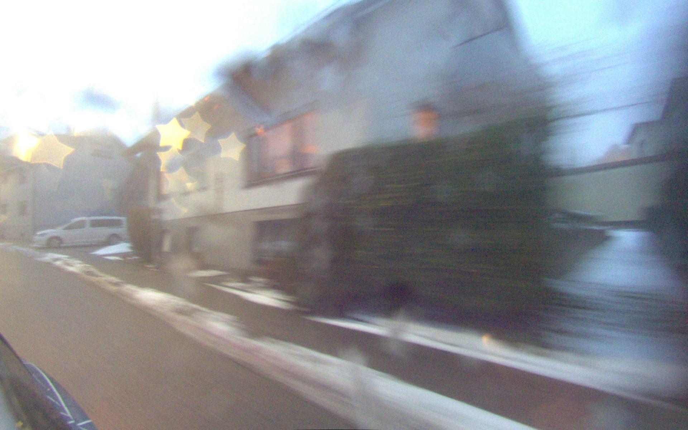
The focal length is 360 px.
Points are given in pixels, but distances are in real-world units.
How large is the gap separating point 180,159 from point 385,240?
10595mm

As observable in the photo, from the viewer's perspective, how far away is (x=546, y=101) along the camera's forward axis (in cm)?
336

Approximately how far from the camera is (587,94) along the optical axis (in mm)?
3425

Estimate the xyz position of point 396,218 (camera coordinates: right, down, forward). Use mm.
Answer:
(717, 49, 4449)

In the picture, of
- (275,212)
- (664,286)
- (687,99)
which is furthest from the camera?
(275,212)

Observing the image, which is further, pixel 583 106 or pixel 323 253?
pixel 323 253

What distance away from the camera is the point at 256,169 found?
1001 cm

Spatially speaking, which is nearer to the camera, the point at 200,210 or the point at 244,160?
the point at 244,160

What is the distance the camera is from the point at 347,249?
5.04 m

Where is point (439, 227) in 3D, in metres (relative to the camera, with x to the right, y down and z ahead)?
(1.15, 0.15, 4.07)

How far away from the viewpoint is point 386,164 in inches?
181

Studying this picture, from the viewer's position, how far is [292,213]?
319 inches

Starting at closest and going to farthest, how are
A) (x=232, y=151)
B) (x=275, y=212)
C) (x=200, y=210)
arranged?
(x=275, y=212), (x=232, y=151), (x=200, y=210)

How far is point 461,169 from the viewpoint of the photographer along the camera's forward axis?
12.8ft

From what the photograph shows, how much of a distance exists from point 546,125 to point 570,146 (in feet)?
0.93

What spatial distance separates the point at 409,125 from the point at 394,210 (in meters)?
1.03

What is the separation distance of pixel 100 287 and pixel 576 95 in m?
9.76

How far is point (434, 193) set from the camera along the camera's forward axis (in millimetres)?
4082

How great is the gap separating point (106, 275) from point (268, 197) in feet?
15.5

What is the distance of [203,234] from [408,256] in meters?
9.12

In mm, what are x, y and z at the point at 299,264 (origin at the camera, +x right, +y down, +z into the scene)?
(-840, 1045, 7620)

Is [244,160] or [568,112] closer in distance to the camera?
[568,112]

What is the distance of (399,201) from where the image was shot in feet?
14.4
